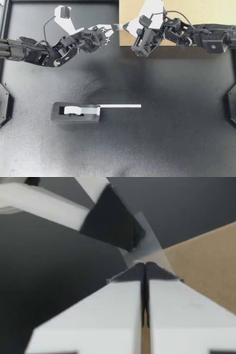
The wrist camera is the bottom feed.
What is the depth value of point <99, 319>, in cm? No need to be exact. 7 cm
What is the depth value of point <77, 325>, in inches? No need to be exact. 3 in
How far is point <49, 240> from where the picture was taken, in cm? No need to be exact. 32 cm
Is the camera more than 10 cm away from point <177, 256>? yes
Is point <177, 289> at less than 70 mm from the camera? no
